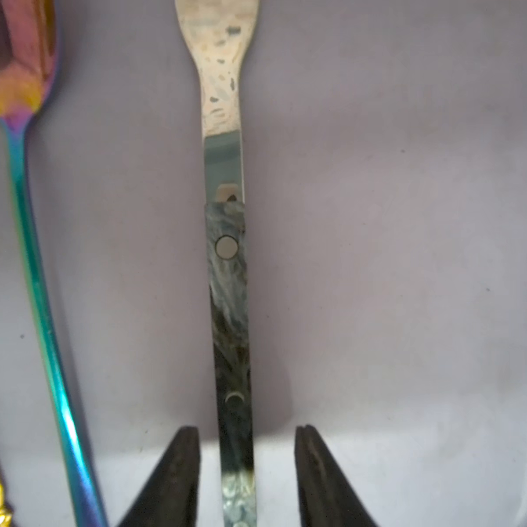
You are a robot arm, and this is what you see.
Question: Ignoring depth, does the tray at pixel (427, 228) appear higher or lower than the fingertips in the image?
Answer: The tray at pixel (427, 228) is higher in the image.

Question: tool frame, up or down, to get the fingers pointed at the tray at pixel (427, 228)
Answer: To aim directly at the tray at pixel (427, 228), the end effector must shift, in its own frame, up.

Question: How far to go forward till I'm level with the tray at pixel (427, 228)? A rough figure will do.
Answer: Counting only the direction the gripper points, the tray at pixel (427, 228) is ahead of the jaw tips by 3 centimetres.

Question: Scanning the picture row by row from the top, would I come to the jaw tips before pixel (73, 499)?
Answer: Yes.

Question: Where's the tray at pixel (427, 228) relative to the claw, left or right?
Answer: Horizontally, the tray at pixel (427, 228) is offset from the gripper to the right.

